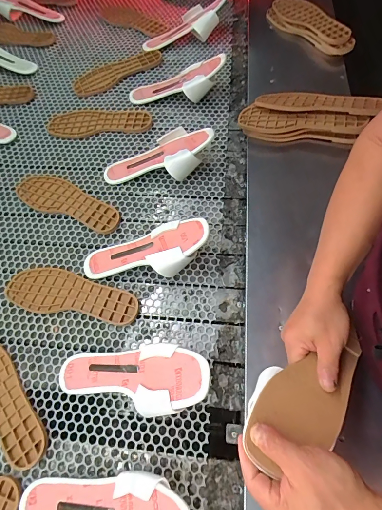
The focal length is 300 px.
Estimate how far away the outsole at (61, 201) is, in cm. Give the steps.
Edges: (17, 184), (120, 222)
Physical size ≈ 23.6 cm
Size in the image = sqrt((120 - 17)^2 + (222 - 184)^2) = 110 px
Distance from the camera = focal length * physical size / size in the image = 300 * 23.6 / 110 = 64.4 cm
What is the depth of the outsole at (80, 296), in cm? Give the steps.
Edges: (5, 287), (139, 307)
Physical size ≈ 25.1 cm
Size in the image = sqrt((139 - 5)^2 + (307 - 287)^2) = 135 px
Distance from the camera = focal length * physical size / size in the image = 300 * 25.1 / 135 = 55.8 cm
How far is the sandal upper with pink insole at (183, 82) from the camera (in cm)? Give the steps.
Edges: (129, 100), (225, 59)
Physical size ≈ 25.9 cm
Size in the image = sqrt((225 - 129)^2 + (100 - 59)^2) = 104 px
Distance from the camera = focal length * physical size / size in the image = 300 * 25.9 / 104 = 74.7 cm
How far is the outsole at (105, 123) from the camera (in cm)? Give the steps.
Edges: (46, 127), (151, 117)
Physical size ≈ 26.1 cm
Size in the image = sqrt((151 - 46)^2 + (127 - 117)^2) = 105 px
Distance from the camera = focal length * physical size / size in the image = 300 * 26.1 / 105 = 74.6 cm
